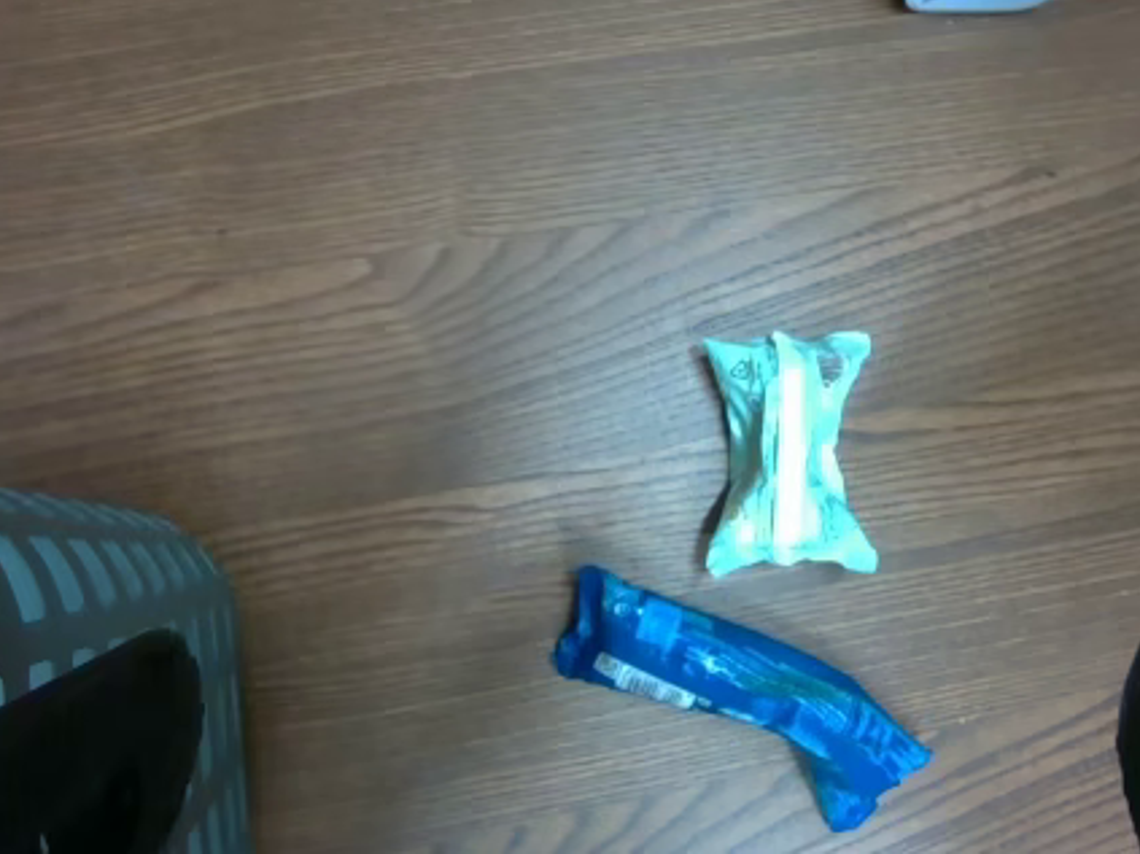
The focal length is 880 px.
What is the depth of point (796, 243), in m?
0.471
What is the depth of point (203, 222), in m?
0.440
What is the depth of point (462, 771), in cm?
41.9
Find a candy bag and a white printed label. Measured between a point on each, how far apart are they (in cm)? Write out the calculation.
Candy bag: pixel (785, 378), depth ≈ 41.3 cm
White printed label: pixel (634, 680), depth ≈ 40.1 cm
Difference across the image ≈ 15.5 cm
Depth difference = 41.3 − 40.1 = 1.2 cm
Straight-line distance = √(difference across the image² + depth difference²) = √(15.5² + 1.2²) = 15.5 cm
